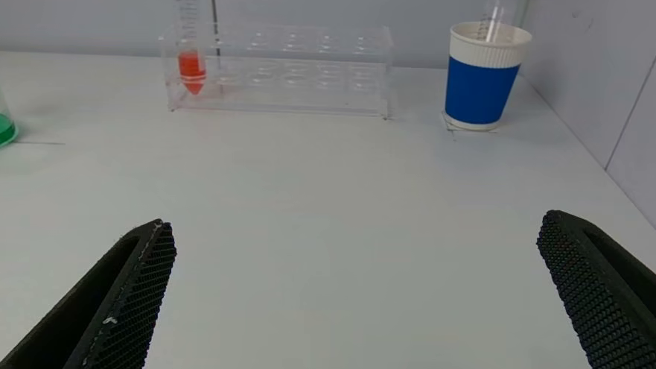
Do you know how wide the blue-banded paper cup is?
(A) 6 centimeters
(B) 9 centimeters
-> A
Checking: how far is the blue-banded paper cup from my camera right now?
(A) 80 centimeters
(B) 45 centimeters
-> B
